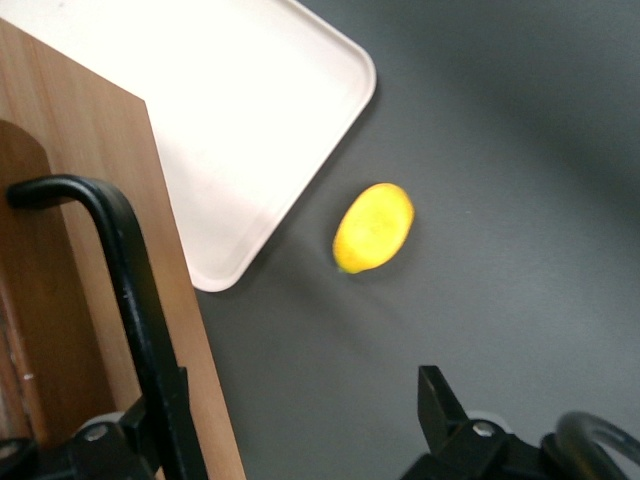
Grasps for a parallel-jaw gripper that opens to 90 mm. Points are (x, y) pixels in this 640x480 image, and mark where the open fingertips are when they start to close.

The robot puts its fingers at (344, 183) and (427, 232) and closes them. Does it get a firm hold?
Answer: Yes

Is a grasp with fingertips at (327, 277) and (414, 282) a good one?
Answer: No

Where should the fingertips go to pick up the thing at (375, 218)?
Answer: [[338, 205], [406, 252]]

